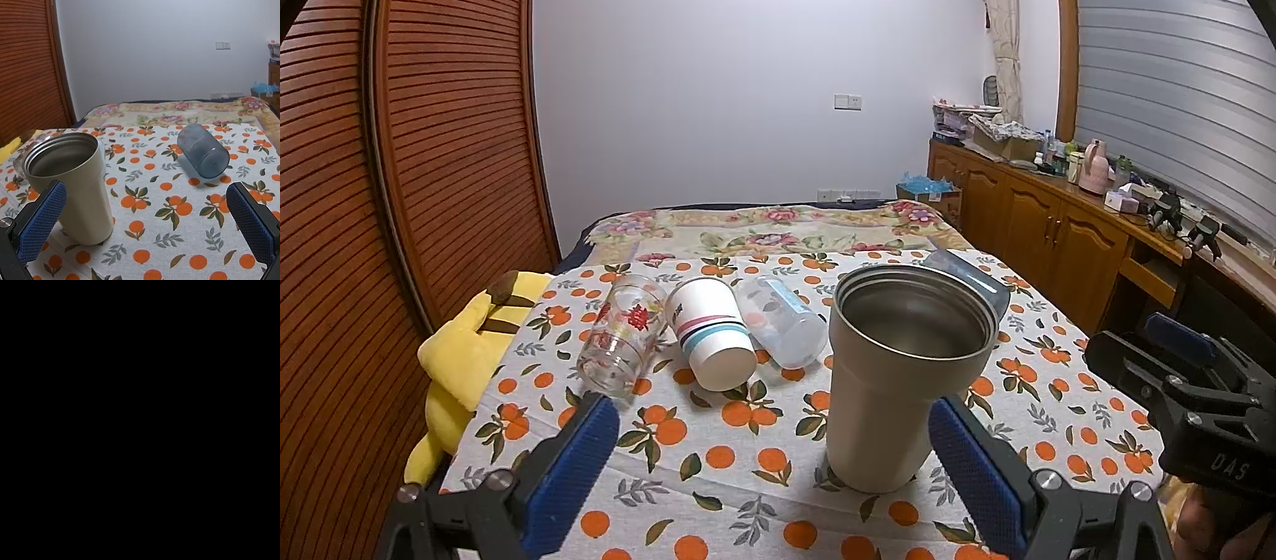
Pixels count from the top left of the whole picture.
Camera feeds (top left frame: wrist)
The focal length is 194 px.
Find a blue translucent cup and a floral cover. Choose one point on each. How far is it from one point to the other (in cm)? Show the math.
Blue translucent cup: at (203, 152), depth ~ 30.3 cm
Floral cover: at (182, 109), depth ~ 138.3 cm
Offset in the image plane ~ 23.9 cm
Depth offset = 138.3 - 30.3 = 108.0 cm
Total distance = sqrt(offset in the image plane**2 + depth offset**2) = sqrt(23.9**2 + 108.0**2) = 110.6 cm
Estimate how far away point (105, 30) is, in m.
2.08
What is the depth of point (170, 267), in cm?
18.2
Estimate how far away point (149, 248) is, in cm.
21.1
